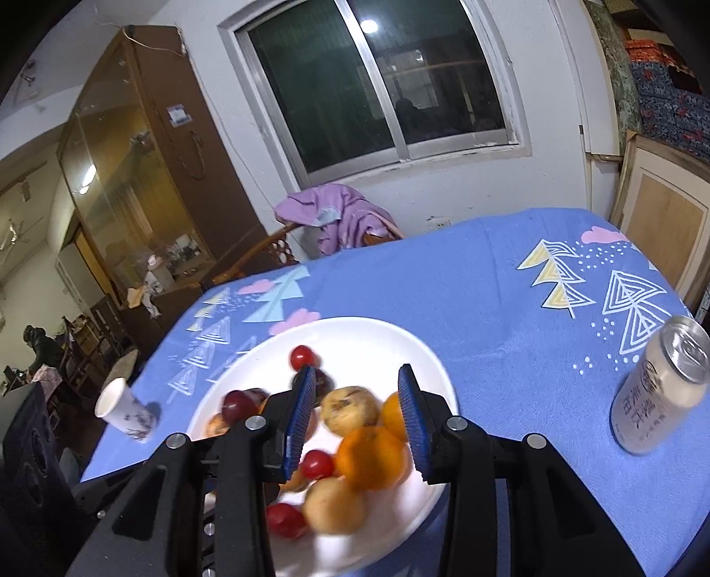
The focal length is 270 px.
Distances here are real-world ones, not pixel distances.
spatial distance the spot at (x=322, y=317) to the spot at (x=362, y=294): 0.061 m
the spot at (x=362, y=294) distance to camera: 0.367 m
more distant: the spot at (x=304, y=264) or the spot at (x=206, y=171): the spot at (x=206, y=171)
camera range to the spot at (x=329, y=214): 0.956 m
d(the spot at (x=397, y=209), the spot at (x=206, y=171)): 0.912 m
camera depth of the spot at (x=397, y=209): 1.200 m
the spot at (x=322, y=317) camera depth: 0.359 m
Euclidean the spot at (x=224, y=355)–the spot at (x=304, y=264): 0.229 m
